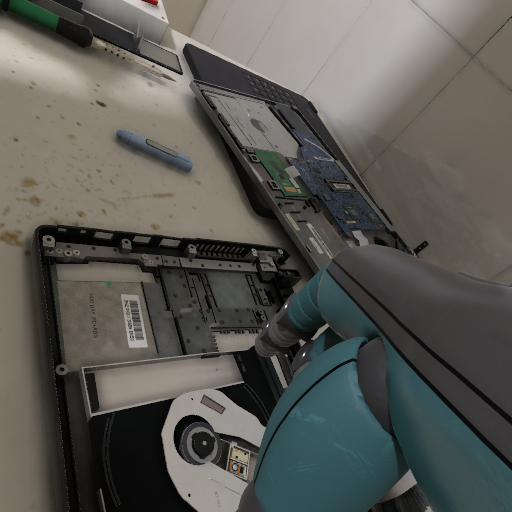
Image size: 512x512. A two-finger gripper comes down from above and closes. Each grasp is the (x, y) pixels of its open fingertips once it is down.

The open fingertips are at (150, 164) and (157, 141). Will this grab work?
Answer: Yes

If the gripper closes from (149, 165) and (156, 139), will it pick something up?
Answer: Yes

